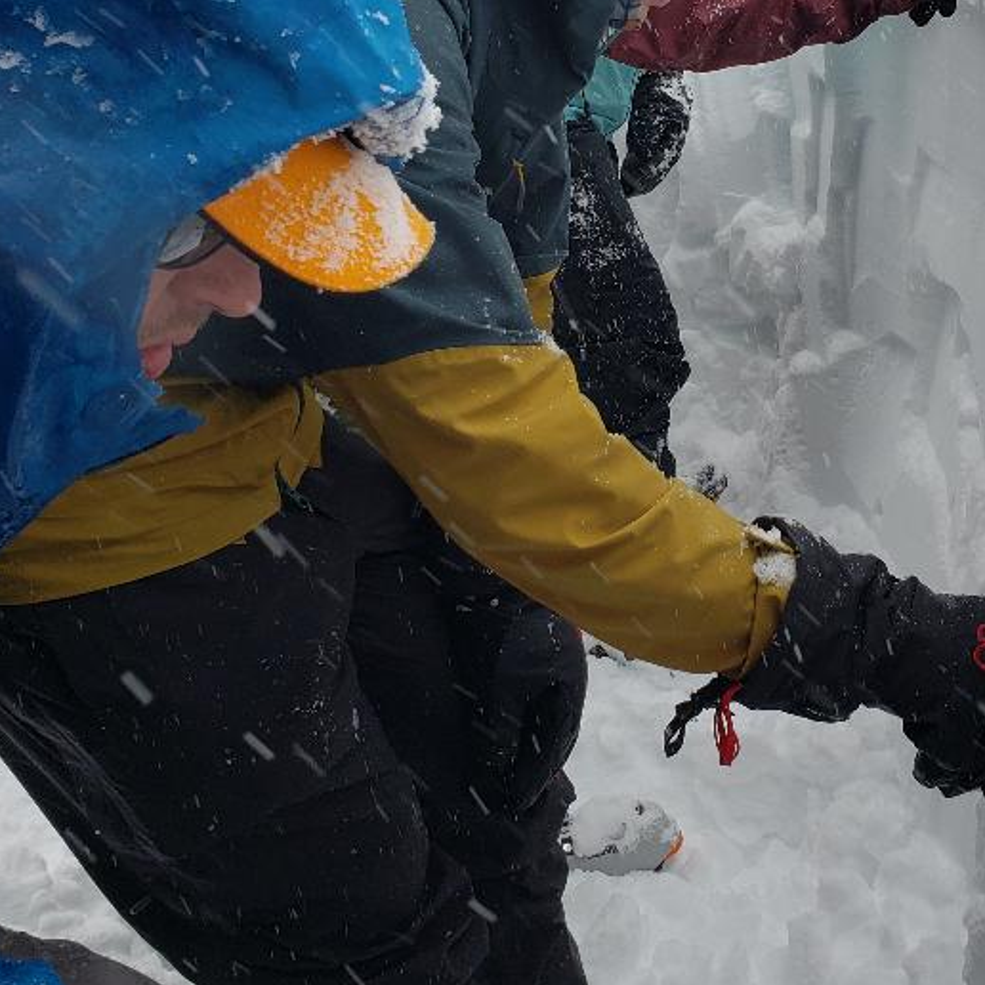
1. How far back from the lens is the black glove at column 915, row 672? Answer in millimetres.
1219 mm
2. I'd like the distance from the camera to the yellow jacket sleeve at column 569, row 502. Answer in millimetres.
1149 mm
